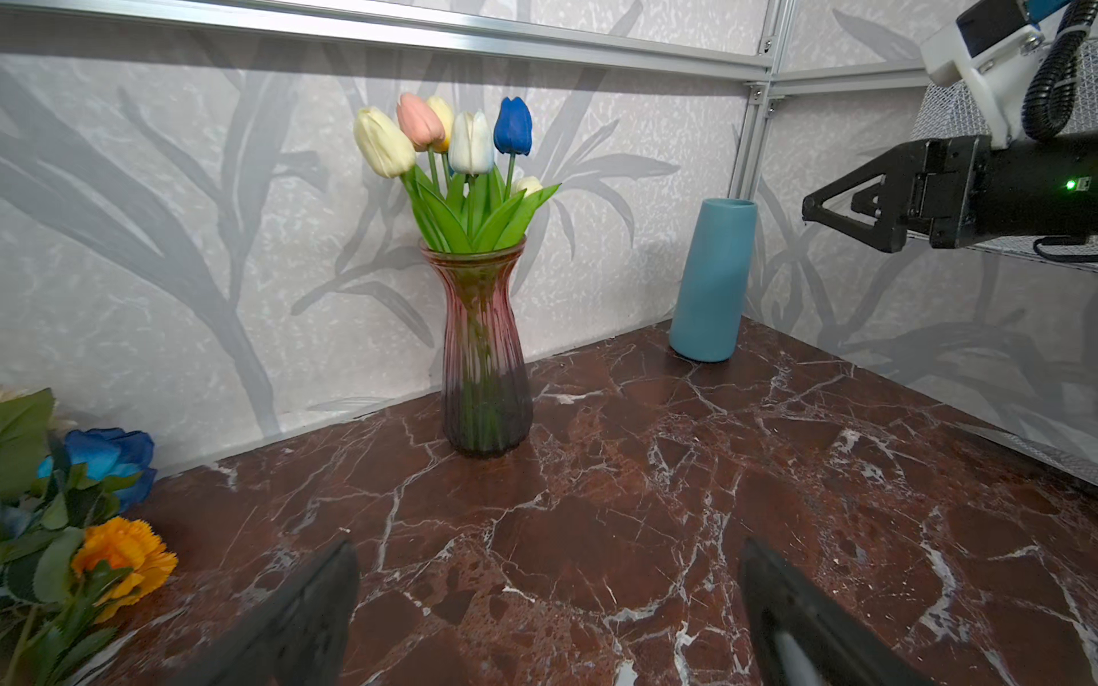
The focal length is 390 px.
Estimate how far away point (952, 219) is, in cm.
24.7
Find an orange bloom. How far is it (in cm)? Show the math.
Location: (120, 541)
Endpoints: (98, 526), (141, 597)
Span in the image = √((141 − 98)² + (597 − 526)²) = 83 px
Real span ≈ 6.1 cm
Depth = focal length × real span / span in the image = 390 × 6.1 / 83 = 28.7 cm
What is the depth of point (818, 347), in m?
0.696
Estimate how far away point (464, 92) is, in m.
0.453
